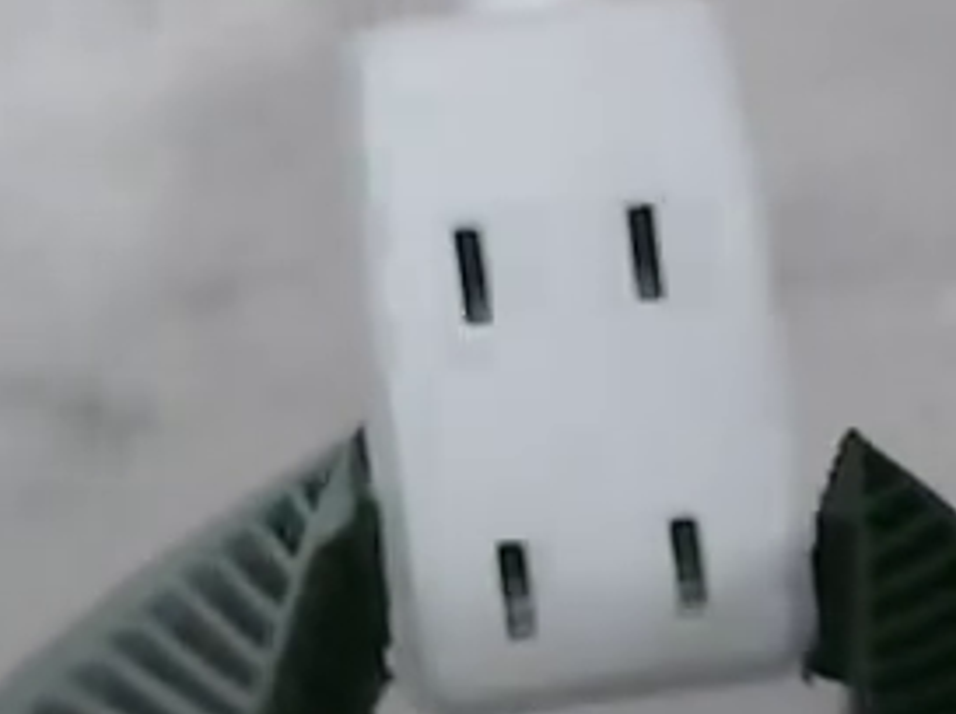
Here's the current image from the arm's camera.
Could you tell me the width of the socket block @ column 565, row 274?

about 27 mm

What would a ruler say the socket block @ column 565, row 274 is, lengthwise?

about 47 mm

